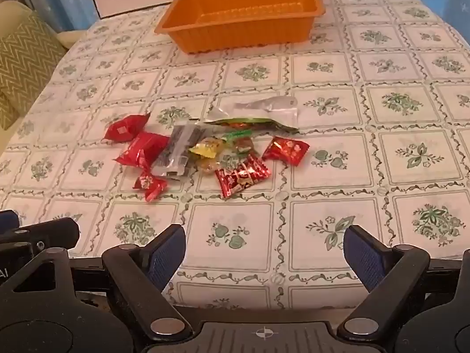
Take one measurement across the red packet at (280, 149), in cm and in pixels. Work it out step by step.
Actual span ≈ 4.0 cm
Opposite edges: (268, 146), (304, 155)
Span in pixels = √((304 - 268)² + (155 - 146)²) = 37 px
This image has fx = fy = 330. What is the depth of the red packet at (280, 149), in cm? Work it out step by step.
Depth = focal length · actual span / span in pixels = 330 · 4.0 / 37 = 35.7 cm
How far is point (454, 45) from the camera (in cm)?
47.5
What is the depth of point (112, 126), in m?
0.408
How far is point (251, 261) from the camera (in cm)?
28.5
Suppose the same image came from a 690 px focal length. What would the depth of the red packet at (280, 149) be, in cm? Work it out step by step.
Depth = focal length · actual span / span in pixels = 690 · 4.0 / 37 = 74.6 cm
